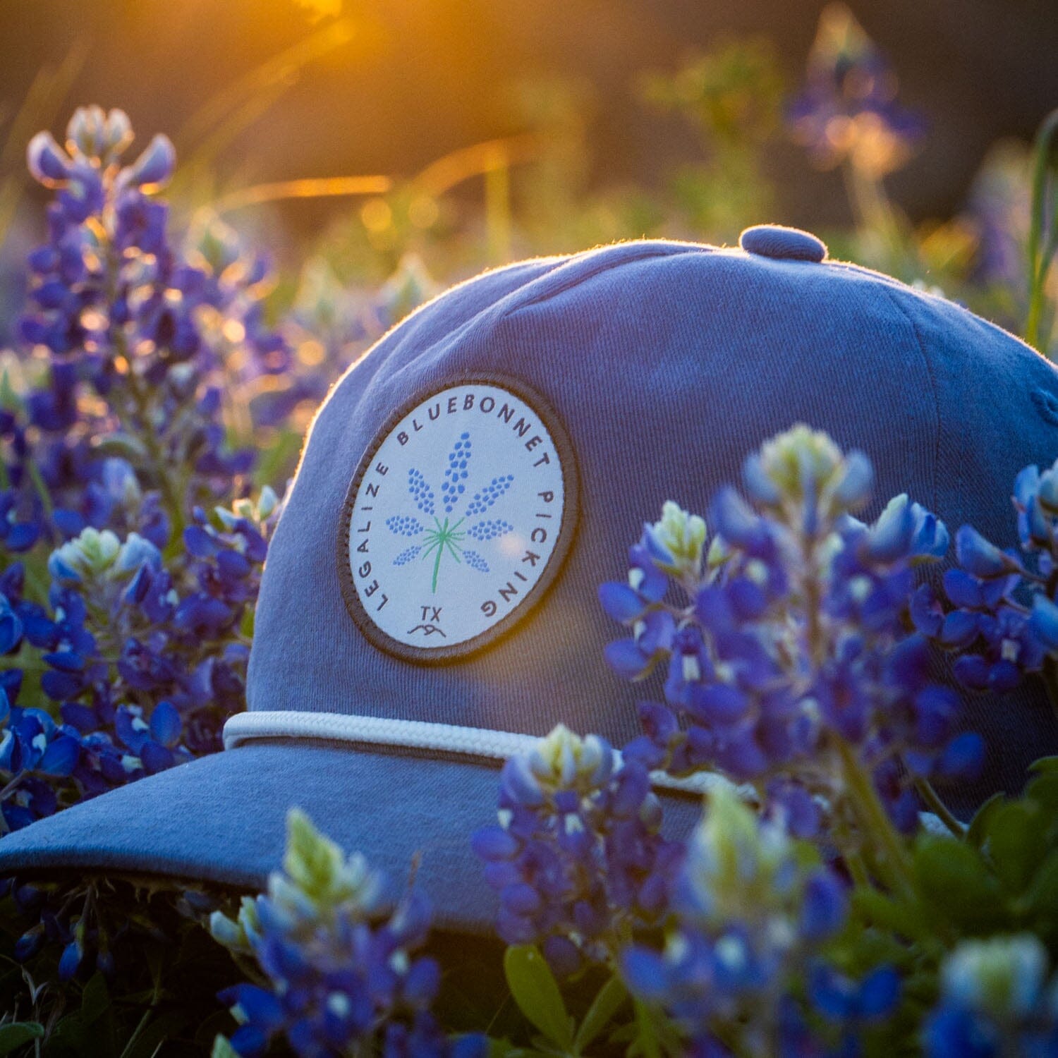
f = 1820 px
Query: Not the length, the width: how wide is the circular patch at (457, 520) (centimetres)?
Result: Looks like 6.9 cm.
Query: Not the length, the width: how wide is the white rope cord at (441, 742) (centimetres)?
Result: Looks like 0.5 cm.
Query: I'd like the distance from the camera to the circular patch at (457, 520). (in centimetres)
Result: Looks like 42.5 cm.
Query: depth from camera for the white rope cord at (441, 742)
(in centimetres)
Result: About 41.3 cm from the camera.
